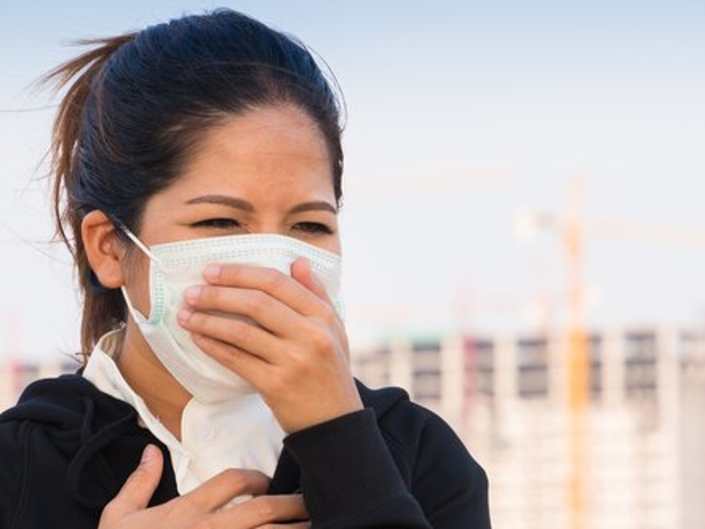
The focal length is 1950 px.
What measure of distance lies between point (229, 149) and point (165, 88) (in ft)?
0.48

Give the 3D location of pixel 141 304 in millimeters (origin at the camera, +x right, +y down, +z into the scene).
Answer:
(-248, 47, 2297)

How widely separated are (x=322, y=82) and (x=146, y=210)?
272 millimetres

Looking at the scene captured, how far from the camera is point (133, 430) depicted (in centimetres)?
231

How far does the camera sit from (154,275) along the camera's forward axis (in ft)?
7.33

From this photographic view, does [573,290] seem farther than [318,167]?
Yes

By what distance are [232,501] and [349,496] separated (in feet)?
0.68

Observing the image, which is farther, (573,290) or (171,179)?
(573,290)

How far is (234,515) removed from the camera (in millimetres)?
2179

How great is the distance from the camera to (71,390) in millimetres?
2339

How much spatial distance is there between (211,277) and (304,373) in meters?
0.16

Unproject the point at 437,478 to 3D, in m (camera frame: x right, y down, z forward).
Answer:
(0.10, 0.25, 2.31)

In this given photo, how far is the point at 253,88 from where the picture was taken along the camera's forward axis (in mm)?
2290

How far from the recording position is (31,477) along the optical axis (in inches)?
88.5

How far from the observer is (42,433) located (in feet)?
7.51

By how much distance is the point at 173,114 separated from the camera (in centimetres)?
228

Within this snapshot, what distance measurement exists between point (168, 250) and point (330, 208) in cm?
19

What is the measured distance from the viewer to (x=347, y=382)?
2.13 m

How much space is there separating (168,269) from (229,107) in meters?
0.20

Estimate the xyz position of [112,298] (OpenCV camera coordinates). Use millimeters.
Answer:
(-305, 43, 2485)
